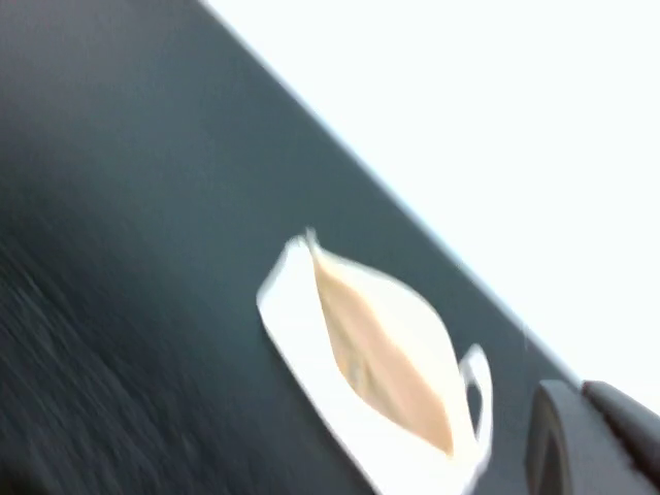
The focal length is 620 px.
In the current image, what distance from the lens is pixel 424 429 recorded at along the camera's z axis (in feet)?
1.72

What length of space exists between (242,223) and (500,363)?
0.27 m

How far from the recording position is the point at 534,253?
635mm

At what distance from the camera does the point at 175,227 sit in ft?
1.83

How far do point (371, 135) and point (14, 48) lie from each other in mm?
355

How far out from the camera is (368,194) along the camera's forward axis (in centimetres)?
61.9

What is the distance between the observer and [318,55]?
0.68 m

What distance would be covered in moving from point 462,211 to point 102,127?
358 millimetres

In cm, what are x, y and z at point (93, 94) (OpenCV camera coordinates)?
(-22.2, -15.8, 59.6)

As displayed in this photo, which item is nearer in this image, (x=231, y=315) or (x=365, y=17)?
(x=231, y=315)

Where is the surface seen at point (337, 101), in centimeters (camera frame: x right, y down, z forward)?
(1.0, -17.0, 66.8)

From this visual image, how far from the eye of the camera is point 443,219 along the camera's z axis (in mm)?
630

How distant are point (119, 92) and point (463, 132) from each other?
353 millimetres

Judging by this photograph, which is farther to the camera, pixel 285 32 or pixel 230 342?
pixel 285 32

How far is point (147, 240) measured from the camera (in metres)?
0.55

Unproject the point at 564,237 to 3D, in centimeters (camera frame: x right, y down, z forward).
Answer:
(24.1, -2.4, 64.1)

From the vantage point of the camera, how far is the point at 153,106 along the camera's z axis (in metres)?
0.60

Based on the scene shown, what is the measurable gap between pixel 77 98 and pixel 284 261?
249 mm

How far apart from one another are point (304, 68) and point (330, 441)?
39.3 cm

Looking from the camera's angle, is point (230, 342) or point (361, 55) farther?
point (361, 55)

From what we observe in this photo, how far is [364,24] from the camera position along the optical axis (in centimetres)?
69.3
